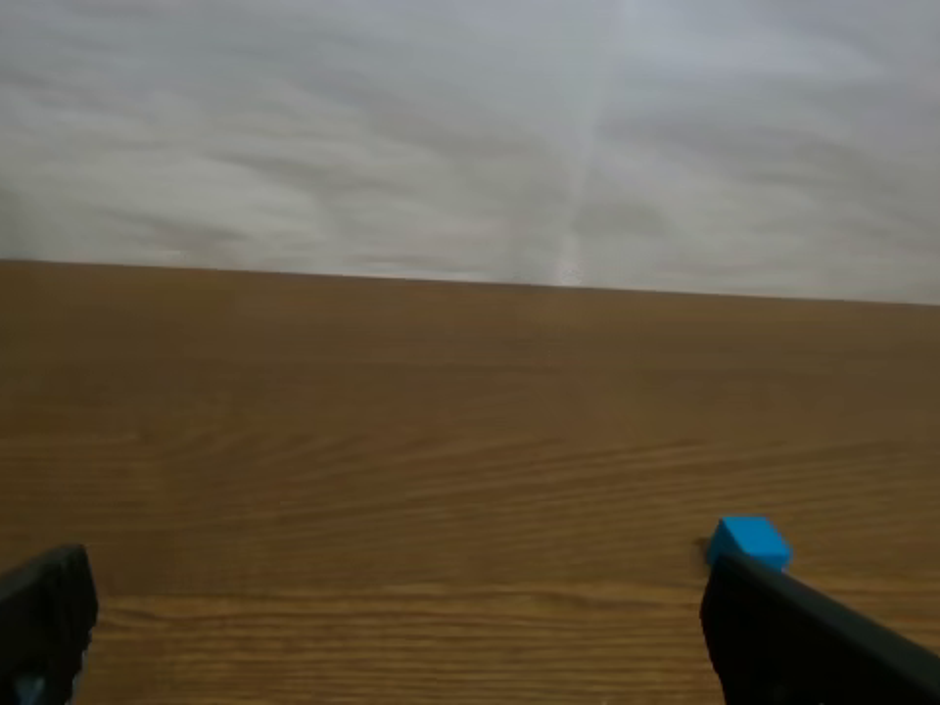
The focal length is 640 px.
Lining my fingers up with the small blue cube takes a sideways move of 174 millimetres right.
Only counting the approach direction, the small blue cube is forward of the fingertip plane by 195 millimetres.
